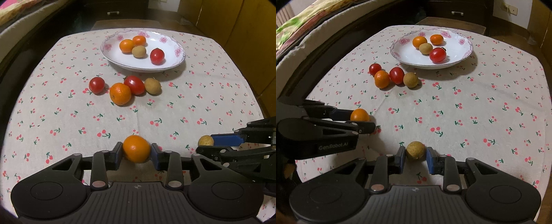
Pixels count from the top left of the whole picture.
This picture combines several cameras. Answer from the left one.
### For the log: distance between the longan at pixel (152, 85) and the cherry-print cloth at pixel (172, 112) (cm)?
5.5 cm.

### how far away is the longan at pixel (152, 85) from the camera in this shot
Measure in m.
0.210 m.

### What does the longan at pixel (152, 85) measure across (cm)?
2.7 cm.

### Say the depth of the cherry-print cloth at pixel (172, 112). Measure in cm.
21.1 cm.

